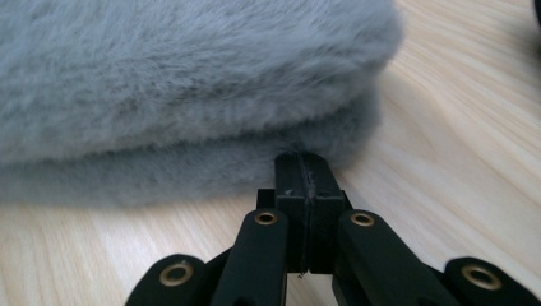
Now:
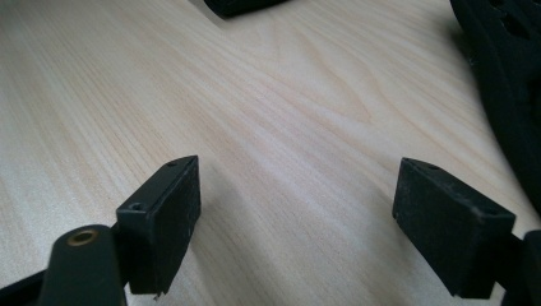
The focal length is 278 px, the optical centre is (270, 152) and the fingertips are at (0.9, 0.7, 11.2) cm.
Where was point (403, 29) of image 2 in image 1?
[474, 46]
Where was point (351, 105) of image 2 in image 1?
[413, 138]
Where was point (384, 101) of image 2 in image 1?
[450, 133]
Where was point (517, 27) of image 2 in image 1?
out of view
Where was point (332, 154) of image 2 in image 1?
[393, 194]
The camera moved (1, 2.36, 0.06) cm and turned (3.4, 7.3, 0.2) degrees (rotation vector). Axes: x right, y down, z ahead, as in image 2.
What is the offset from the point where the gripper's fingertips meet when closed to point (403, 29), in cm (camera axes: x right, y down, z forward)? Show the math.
In image 1: (474, 46)
Lens distortion: small
Without the rotation = (474, 46) rotated by (-3.4, -7.3, -0.2) degrees = (420, 71)
Shift in y = 71 − 29 = 42 px
Pixels from centre = 71 − 152 = -81 px
Depth = (focal length × move down − pixels from centre × move ahead) ÷ shift = (278 × 2.36 − (-81) × 0.06) ÷ 42 = (656.08 − (-4.86)) ÷ 42 = 660.94 ÷ 42 = 15.7 cm
Right of the camera = (x − centre x) × depth ÷ focal length = (403 − 270) × 15.7 ÷ 278 = 7.5 cm
Down from the camera = (y − centre y) × depth ÷ focal length = (29 − 152) × 15.7 ÷ 278 = -6.9 cm
From the fingertips = (right, down, depth) − fingertips = (7.5, -6.9, 15.7) − (0.9, 0.7, 11.2) = (6.6, -7.6, 4.5) cm
Would the fingertips close on that exact spot? no
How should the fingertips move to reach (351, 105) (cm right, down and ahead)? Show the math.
In image 1: (413, 138)
Lens distortion: small
Without the rotation = (413, 138) rotated by (-3.4, -7.3, -0.2) degrees = (371, 154)
Shift in y = 154 − 105 = 49 px
Pixels from centre = 154 − 152 = 2 px
Depth = (focal length × move down − pixels from centre × move ahead) ÷ shift = (278 × 2.36 − 2 × 0.06) ÷ 49 = (656.08 − 0.12) ÷ 49 = 655.96 ÷ 49 = 13.4 cm
Right of the camera = (x − centre x) × depth ÷ focal length = (351 − 270) × 13.4 ÷ 278 = 3.9 cm
Down from the camera = (y − centre y) × depth ÷ focal length = (105 − 152) × 13.4 ÷ 278 = -2.3 cm
From the fingertips = (right, down, depth) − fingertips = (3.9, -2.3, 13.4) − (0.9, 0.7, 11.2) = (3.0, -3.0, 2.2) cm
Would the fingertips close on that exact spot? no
